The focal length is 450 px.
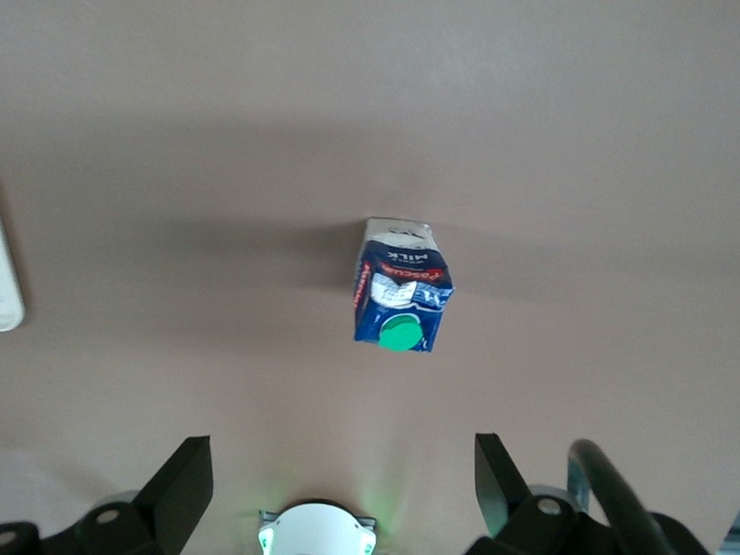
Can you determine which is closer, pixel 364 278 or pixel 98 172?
pixel 364 278

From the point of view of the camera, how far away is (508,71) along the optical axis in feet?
1.51

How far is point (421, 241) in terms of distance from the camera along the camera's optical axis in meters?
0.45

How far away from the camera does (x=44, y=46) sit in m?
0.45

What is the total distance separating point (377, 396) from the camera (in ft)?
2.05

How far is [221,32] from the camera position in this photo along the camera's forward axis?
17.62 inches

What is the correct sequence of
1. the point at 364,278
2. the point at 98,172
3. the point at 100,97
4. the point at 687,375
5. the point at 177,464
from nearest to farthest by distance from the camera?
the point at 177,464, the point at 364,278, the point at 100,97, the point at 98,172, the point at 687,375

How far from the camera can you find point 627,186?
508 mm

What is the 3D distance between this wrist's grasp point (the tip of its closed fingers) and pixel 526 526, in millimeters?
77

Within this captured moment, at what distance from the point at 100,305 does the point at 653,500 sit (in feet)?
2.85

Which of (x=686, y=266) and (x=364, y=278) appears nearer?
(x=364, y=278)

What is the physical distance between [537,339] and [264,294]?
35.8cm

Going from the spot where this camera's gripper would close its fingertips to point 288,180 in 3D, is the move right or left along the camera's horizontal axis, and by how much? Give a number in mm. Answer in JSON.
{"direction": "left", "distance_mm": 85}

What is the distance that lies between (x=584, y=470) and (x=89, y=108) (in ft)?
1.83

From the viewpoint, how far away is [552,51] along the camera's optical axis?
45.3 cm

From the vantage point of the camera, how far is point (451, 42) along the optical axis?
1.479 feet

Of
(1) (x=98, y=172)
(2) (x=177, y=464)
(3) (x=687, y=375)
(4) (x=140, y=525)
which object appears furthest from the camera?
(3) (x=687, y=375)

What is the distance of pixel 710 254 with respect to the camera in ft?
1.77

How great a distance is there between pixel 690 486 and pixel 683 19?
0.66 m

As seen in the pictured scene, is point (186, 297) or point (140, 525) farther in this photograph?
point (186, 297)

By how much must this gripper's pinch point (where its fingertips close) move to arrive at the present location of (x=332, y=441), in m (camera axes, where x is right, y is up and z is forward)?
(-0.049, -0.178, 0.493)

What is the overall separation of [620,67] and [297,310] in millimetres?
452

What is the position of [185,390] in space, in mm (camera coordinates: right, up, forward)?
(-261, -155, 622)

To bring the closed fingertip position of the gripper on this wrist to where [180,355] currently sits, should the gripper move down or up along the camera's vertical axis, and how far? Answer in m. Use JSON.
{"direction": "down", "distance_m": 0.043}

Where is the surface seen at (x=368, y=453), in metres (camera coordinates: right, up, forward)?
(-0.007, -0.261, 0.667)

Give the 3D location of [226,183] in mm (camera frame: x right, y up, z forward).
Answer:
(-167, 109, 508)

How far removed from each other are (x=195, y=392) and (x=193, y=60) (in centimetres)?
42.2
